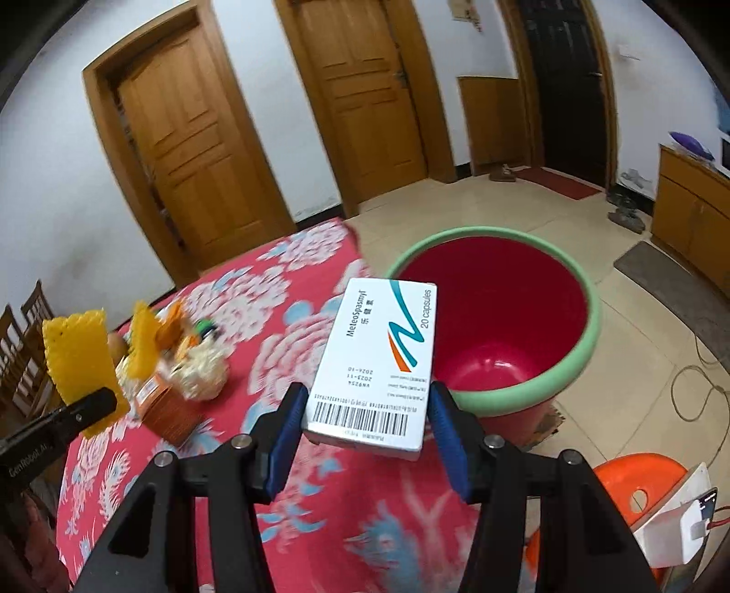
[INFO] depth to the spot at [481, 491]: 60mm
[INFO] range offset the spot at [235, 222] behind the spot at [513, 212]: 408mm
[INFO] distance camera to the spot at [512, 135]: 1867mm
[INFO] farther target (the spot at [349, 466], the spot at [138, 325]): the spot at [138, 325]
[INFO] the spot at [218, 393] depth: 231mm
[INFO] Euclidean the spot at [235, 222]–the spot at [218, 393]: 1988mm
